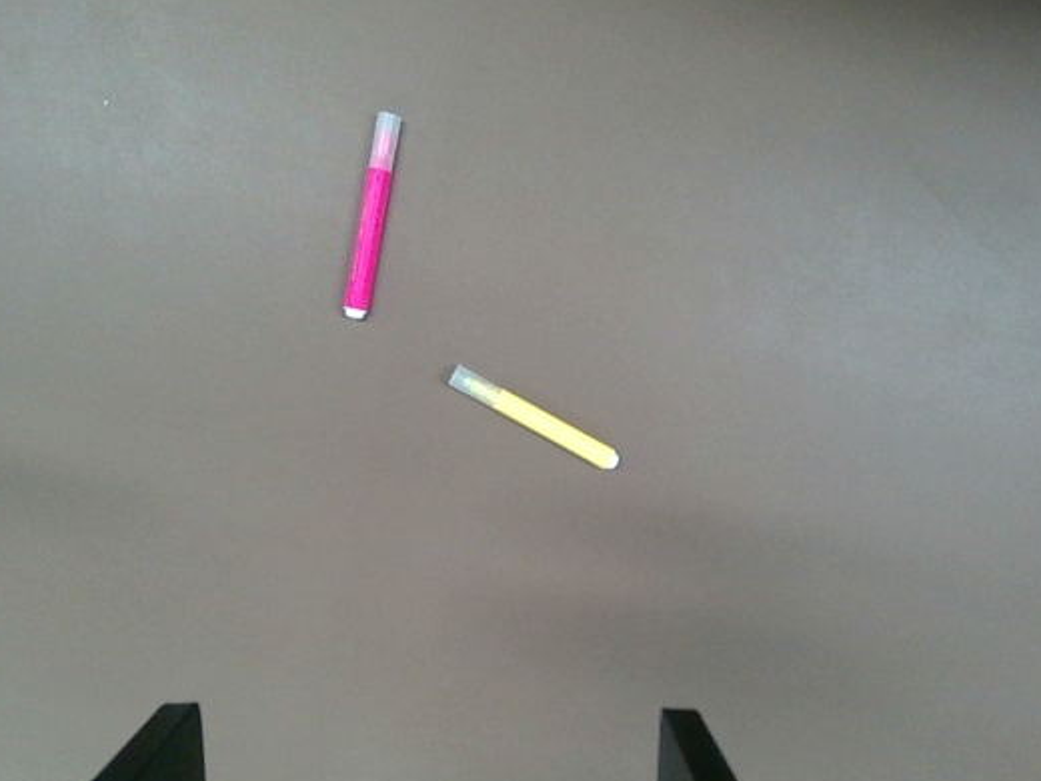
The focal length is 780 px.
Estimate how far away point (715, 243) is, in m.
0.534
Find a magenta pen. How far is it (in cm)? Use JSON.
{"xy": [377, 187], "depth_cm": 50.8}
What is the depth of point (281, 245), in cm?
51.8
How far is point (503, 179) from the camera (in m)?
0.517
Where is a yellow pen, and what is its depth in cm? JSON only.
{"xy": [467, 381], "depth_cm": 54.1}
